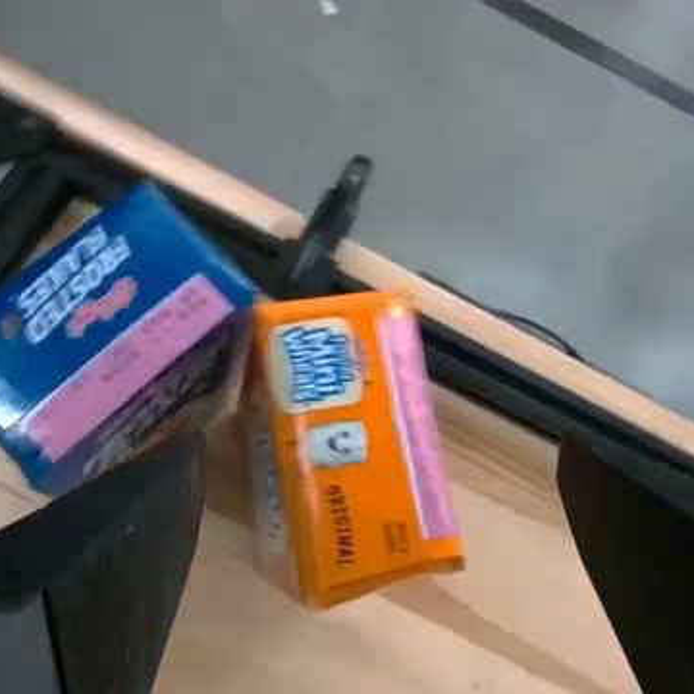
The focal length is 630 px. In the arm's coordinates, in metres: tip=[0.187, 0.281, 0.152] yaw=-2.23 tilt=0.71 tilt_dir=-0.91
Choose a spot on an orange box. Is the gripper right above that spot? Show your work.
Orange box: pixel (353, 519)
Spot straight below the gripper: (344, 488)
Offset right in the picture ≈ 0.002 m
Offset up in the picture ≈ -0.007 m
Picture right, in the arm's axes = (cos(yaw), sin(yaw)) = (cos(-2.23), sin(-2.23)) = (-0.612, -0.790)
Picture up, in the arm's axes = (-sin(yaw), cos(yaw)) = (0.790, -0.612)
Move = offset right × picture right + offset up × picture up = 0.002 × (-0.612, -0.790) + (-0.007) × (0.790, -0.612) = (-0.007, 0.003) m
Target = tip + move = (0.187, 0.281) + (-0.007, 0.003) = (0.180, 0.284) m
Distance to move = √((-0.007)² + 0.003²) = 0.008 m
Lined up (within 0.02 m)? 0.008 < 0.02, so yes
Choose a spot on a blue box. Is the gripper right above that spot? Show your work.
Blue box: pixel (91, 357)
Spot straight below the gripper: (344, 488)
Offset right in the picture ≈ -0.059 m
Offset up in the picture ≈ 0.027 m
Picture right, in the arm's axes = (cos(yaw), sin(yaw)) = (cos(-2.23), sin(-2.23)) = (-0.612, -0.790)
Picture up, in the arm's axes = (-sin(yaw), cos(yaw)) = (0.790, -0.612)
Move = offset right × picture right + offset up × picture up = -0.059 × (-0.612, -0.790) + 0.027 × (0.790, -0.612) = (0.057, 0.030) m
Target = tip + move = (0.187, 0.281) + (0.057, 0.030) = (0.244, 0.311) m
Distance to move = √(0.057² + 0.030²) = 0.064 m
Lined up (within 0.02 m)? 0.064 ≥ 0.02, so no
